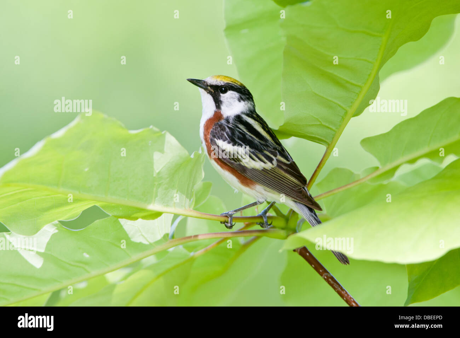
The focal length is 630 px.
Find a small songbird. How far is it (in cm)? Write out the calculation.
Pixel: (250, 152)
Edges: (196, 79), (345, 264)
Apparent span = √((345 − 196)² + (264 − 79)²) = 238 px
Physical span ≈ 11.0 cm
Distance = focal length × physical span ÷ apparent span = 630 × 11.0 ÷ 238 = 29.1 cm
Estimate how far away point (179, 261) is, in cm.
22.3
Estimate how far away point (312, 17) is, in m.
0.20
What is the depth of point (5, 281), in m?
0.21
